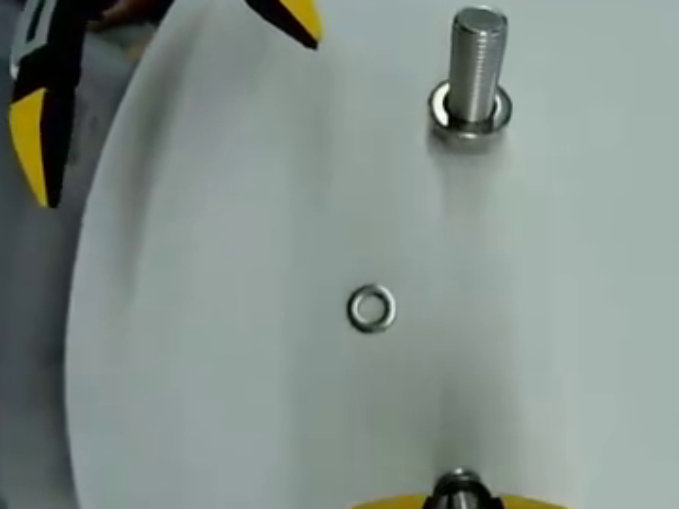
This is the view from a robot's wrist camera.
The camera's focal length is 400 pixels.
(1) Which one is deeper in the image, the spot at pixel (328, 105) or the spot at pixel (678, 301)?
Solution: The more distant is the spot at pixel (328, 105).
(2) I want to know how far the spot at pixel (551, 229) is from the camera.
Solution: It's roughly 15.2 cm from the lens.
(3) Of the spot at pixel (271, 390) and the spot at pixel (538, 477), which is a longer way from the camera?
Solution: The spot at pixel (271, 390) is more distant.
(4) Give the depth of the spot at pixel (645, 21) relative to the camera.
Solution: 18.6 cm or so.
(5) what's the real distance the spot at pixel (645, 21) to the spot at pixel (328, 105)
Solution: Roughly 22.6 cm.
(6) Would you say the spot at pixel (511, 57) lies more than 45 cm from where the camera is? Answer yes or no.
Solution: No.
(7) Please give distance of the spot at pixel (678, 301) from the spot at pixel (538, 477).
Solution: The distance is about 10.0 cm.
